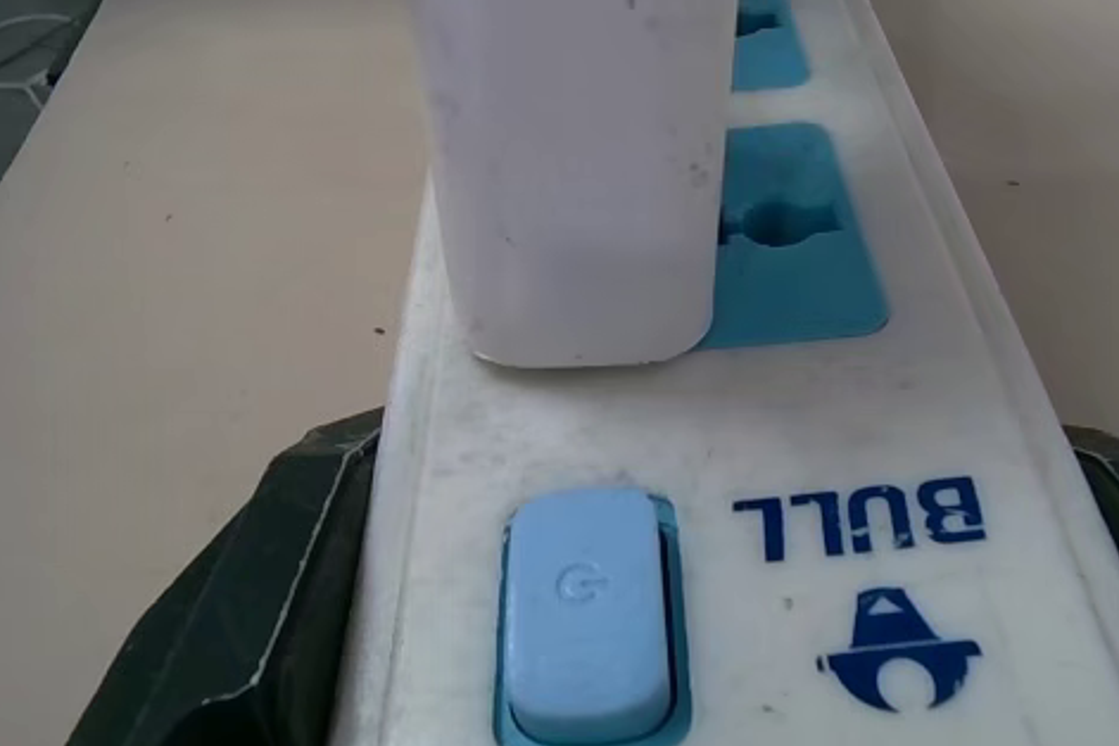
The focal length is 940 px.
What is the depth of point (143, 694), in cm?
5.9
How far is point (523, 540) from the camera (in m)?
0.07
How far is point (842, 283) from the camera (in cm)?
8.4
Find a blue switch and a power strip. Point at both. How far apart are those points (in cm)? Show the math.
Blue switch: at (580, 614), depth: about 6.4 cm
Power strip: at (830, 376), depth: about 7.8 cm
Offset across the image: about 2.6 cm
Depth offset = 7.8 - 6.4 = 1.4 cm
Distance = sqrt(offset across the image^2 + depth offset^2) = sqrt(2.6^2 + 1.4^2) = 3.0 cm
